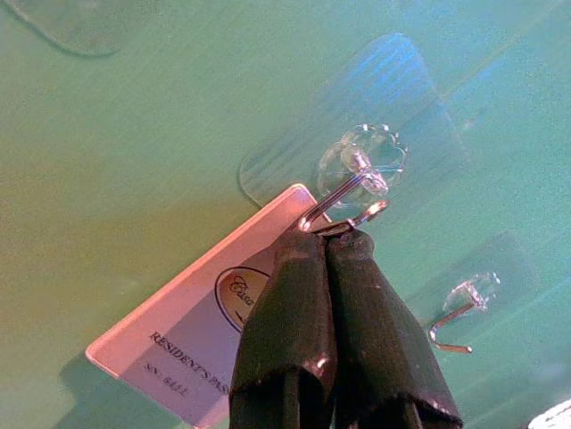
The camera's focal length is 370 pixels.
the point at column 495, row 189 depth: 5.0 in.
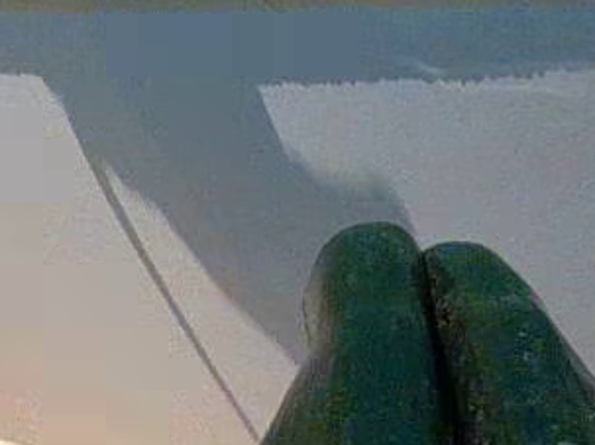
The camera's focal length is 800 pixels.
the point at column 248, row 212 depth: 15.1 in.
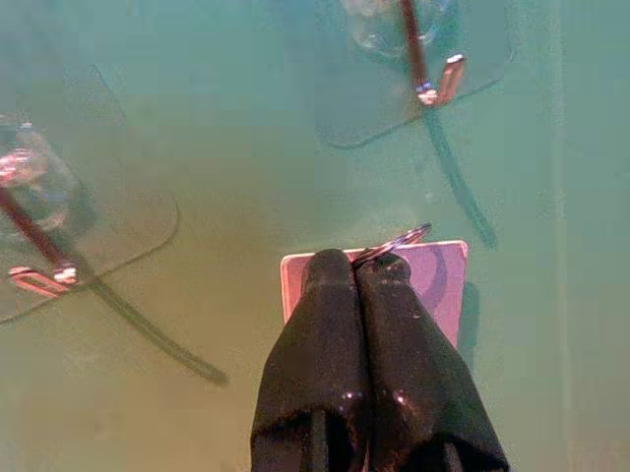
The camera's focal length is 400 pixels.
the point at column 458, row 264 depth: 5.0 in.
